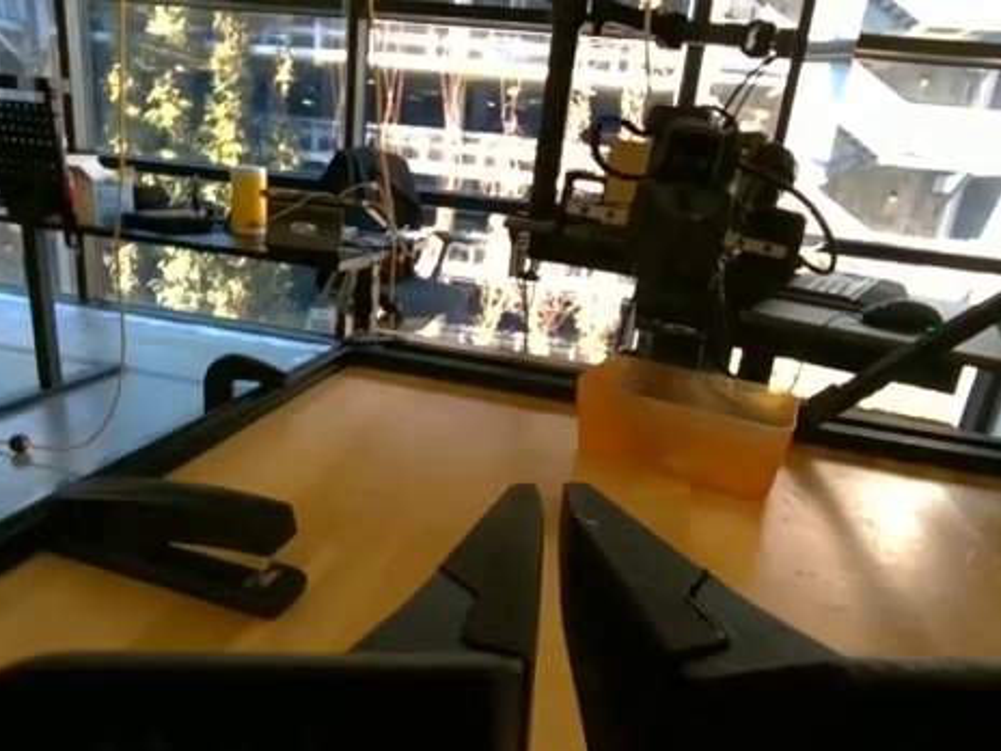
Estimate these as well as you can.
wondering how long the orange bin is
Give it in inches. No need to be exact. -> 7 inches
